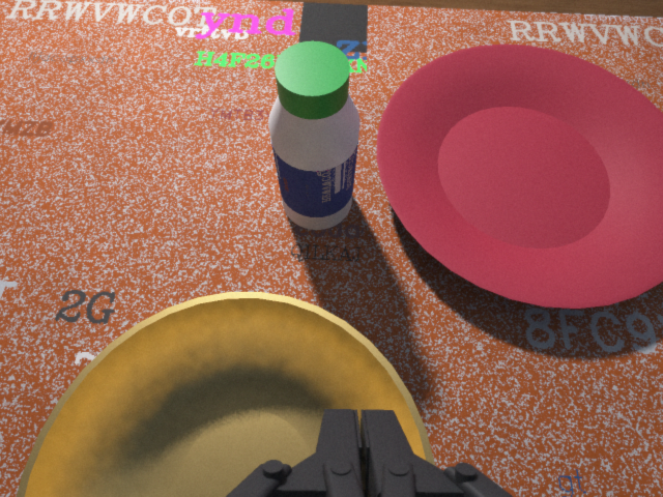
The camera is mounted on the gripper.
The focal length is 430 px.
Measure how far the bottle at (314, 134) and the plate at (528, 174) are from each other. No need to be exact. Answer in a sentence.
My estimate is 15 cm.
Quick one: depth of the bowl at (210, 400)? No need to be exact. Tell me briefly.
Around 21 cm.
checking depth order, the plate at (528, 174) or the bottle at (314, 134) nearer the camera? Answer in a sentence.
The closer one is the bottle.
